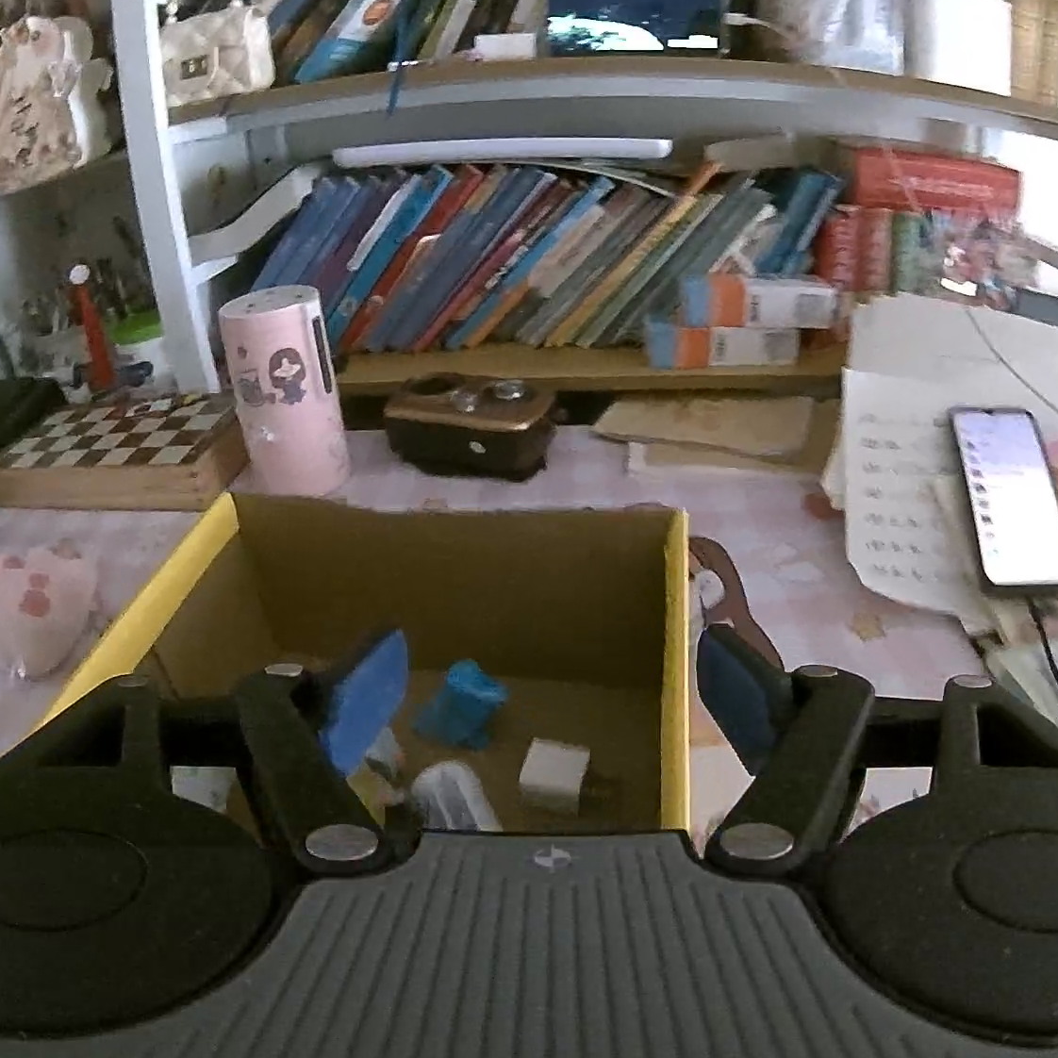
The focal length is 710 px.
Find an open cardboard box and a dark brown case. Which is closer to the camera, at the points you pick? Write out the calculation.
Open cardboard box: pixel (673, 599), depth ≈ 28.5 cm
Dark brown case: pixel (471, 424), depth ≈ 55.4 cm
Compare the depths: 28.5 < 55.4
Answer: open cardboard box
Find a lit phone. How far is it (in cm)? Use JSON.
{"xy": [1013, 500], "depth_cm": 40.6}
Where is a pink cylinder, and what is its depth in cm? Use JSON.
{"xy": [282, 401], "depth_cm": 51.5}
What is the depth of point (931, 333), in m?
0.520
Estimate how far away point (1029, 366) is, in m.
0.471
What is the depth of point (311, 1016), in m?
0.036
